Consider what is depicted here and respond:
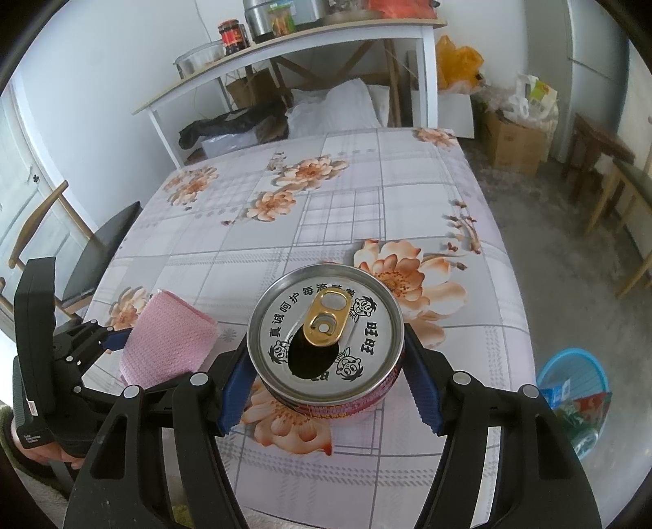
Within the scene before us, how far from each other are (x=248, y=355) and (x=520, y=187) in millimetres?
1309

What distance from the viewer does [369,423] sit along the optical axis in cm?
14.3

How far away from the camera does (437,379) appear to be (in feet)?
0.24

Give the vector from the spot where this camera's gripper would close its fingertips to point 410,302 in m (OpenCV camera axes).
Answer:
(0.061, -0.009, 0.064)

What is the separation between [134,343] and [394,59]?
1.49 m

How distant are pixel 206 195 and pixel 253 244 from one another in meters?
0.20

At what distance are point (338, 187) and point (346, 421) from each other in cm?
26.9

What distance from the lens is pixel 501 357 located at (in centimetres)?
14.8

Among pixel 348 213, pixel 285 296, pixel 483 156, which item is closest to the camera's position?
pixel 285 296

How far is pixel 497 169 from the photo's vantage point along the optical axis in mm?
1019

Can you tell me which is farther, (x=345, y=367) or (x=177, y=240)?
(x=177, y=240)

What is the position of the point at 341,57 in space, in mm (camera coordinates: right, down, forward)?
(51, -1309, 1150)

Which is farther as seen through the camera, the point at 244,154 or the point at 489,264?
the point at 244,154

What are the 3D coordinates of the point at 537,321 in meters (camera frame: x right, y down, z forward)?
(0.612, 0.158, 0.557)

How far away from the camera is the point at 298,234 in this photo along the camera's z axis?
272mm

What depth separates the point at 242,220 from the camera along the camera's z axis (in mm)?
314

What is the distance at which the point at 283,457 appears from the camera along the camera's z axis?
0.14 meters

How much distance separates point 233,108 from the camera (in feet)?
4.11

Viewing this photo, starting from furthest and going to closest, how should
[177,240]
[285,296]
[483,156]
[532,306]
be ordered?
[483,156]
[532,306]
[177,240]
[285,296]

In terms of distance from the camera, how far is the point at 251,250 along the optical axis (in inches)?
10.70

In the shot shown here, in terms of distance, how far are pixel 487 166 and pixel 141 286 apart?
4.664 ft

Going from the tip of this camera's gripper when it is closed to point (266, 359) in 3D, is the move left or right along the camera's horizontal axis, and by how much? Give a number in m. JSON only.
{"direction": "left", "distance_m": 0.027}

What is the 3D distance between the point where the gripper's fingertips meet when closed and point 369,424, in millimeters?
72

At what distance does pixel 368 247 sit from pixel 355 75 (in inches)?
57.57

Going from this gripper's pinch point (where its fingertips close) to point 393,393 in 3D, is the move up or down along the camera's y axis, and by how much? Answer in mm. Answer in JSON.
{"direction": "down", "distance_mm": 49}

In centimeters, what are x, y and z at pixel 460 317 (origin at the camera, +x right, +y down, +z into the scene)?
(9.9, 3.8, 17.5)
